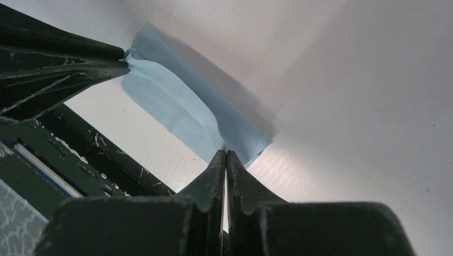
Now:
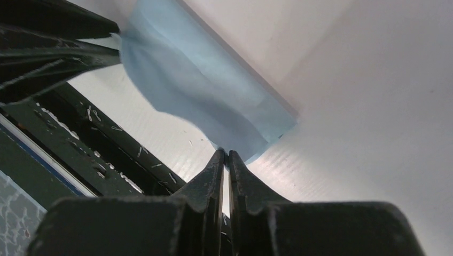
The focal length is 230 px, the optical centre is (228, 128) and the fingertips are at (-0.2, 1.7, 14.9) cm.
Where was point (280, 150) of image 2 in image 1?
[260, 165]
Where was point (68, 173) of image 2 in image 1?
[78, 194]
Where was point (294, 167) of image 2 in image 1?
[274, 180]
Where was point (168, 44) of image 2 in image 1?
[165, 69]
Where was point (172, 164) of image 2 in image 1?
[169, 182]
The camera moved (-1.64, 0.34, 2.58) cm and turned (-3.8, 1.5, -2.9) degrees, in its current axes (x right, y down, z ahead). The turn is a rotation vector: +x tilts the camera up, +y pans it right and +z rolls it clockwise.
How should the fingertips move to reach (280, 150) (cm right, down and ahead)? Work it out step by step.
Match in image 1: (260, 165)
Lens distortion: small
Corrected for the turn = (260, 165) rotated by (3.8, -1.5, 2.9) degrees = (252, 151)
Parallax in x = 252 - 280 = -28 px
Pixels from centre = 252 - 228 = 24 px
Depth = (focal length * move right - pixels from centre * move ahead) / parallax = (230 * (-1.64) - 24 * 2.58) / (-28) = (-377.2 - 61.92) / (-28) = -439.12 / (-28) = 15.7 cm
Right of the camera = (x - centre x) * depth / focal length = (280 - 228) * 15.7 / 230 = 3.5 cm
Down from the camera = (y - centre y) * depth / focal length = (150 - 128) * 15.7 / 230 = 1.5 cm
From the fingertips = (right, down, depth) - fingertips = (3.5, 1.5, 15.7) - (-0.2, 1.7, 14.9) = (3.7, -0.2, 0.8) cm
Would closing now pinch that exact spot? maybe
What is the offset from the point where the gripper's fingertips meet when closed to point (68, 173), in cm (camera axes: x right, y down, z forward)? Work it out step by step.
Match in image 1: (78, 194)
Lens distortion: small
Corrected for the turn = (78, 194) rotated by (3.8, -1.5, 2.9) degrees = (69, 171)
Parallax in y = 171 - 173 = -2 px, too small to triangulate
Depth ~ 23.7 cm
Right of the camera ~ -16.7 cm
Down from the camera ~ 4.7 cm
From the fingertips = (right, down, depth) - fingertips = (-16.7, 4.7, 23.7) - (-0.2, 1.7, 14.9) = (-16.5, 3.0, 8.8) cm
Would closing now pinch that exact spot? no
